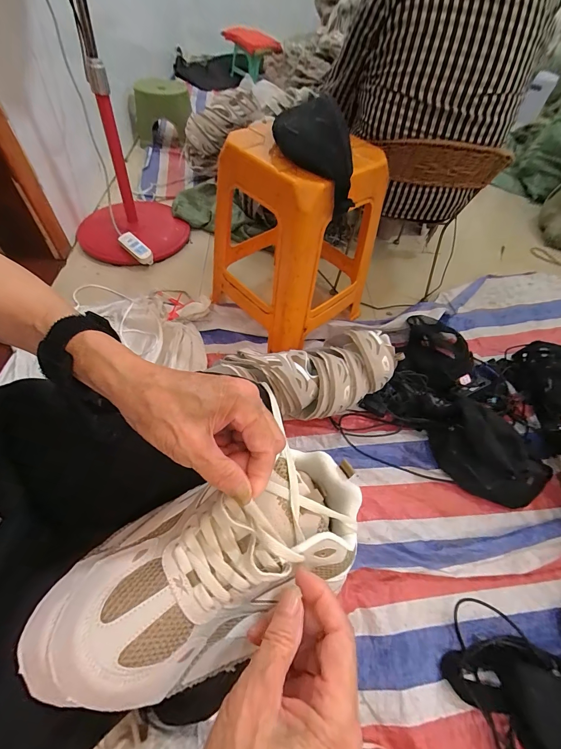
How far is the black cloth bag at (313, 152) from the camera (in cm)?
66.0
